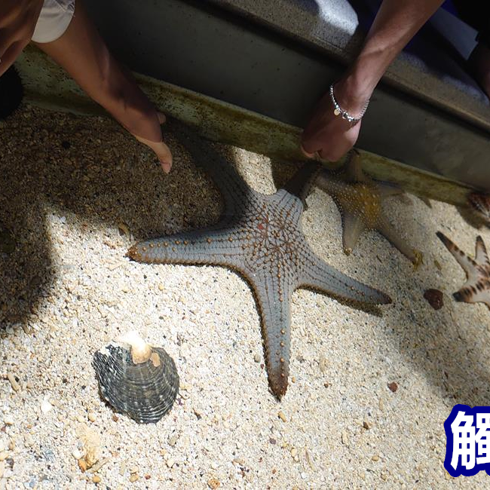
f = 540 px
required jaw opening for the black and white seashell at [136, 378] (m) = 0.08
